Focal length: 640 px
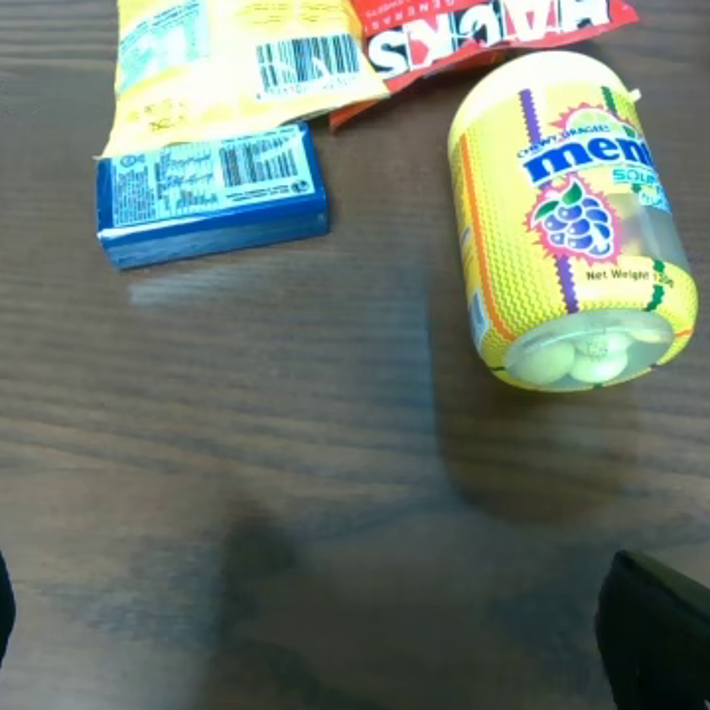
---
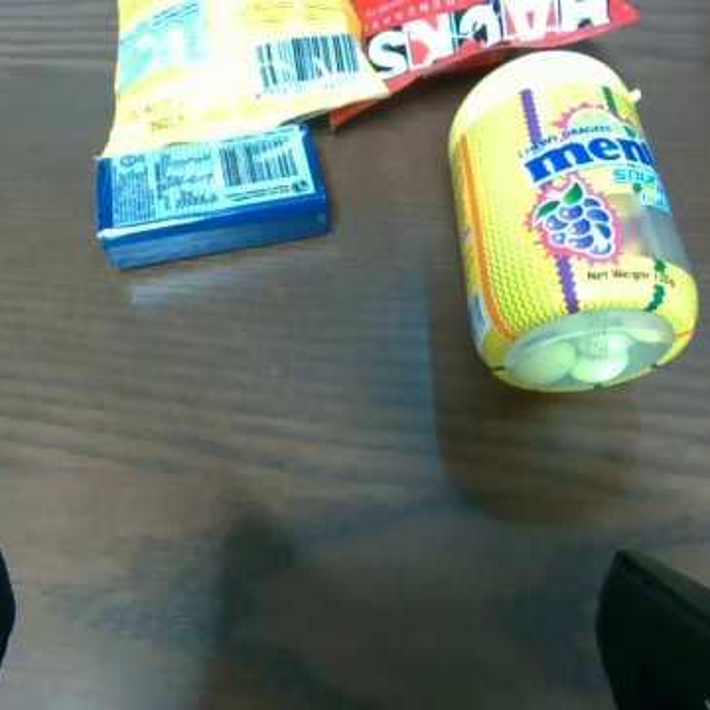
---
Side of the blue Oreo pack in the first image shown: left.
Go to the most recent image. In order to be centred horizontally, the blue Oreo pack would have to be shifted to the right.
